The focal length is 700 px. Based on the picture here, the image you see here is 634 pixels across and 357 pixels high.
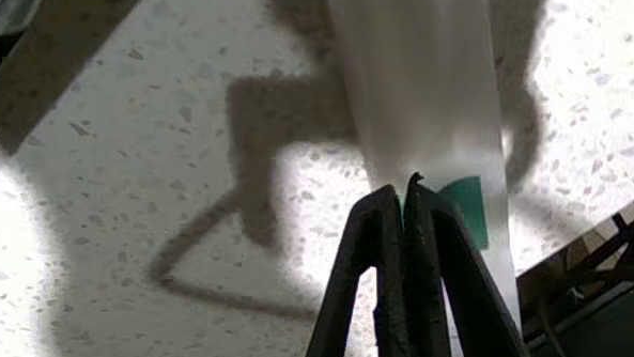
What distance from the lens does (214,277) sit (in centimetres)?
22.0

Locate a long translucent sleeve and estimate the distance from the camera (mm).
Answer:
(407, 45), 165 mm

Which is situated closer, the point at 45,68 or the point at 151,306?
the point at 45,68

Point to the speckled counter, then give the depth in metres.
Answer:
(110, 203), 0.200 metres

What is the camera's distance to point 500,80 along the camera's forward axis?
0.179 meters

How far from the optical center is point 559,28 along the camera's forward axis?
0.171 meters

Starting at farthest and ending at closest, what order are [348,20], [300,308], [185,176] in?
[300,308] > [185,176] > [348,20]

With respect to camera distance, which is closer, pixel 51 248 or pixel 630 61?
pixel 630 61

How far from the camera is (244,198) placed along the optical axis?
20.1cm

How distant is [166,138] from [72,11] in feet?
0.128

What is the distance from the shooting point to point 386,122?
0.177m

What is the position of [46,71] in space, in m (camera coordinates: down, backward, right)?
(-0.025, -0.173, -0.065)

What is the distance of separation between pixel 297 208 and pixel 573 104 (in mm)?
82

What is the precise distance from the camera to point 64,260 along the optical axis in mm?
213

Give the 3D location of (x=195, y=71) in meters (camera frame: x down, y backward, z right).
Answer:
(-0.026, -0.175, -0.029)

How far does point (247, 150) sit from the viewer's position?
0.625ft

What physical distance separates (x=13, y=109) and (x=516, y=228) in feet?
0.478

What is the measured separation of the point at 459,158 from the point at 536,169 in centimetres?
2.9

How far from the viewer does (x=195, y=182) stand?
0.645ft
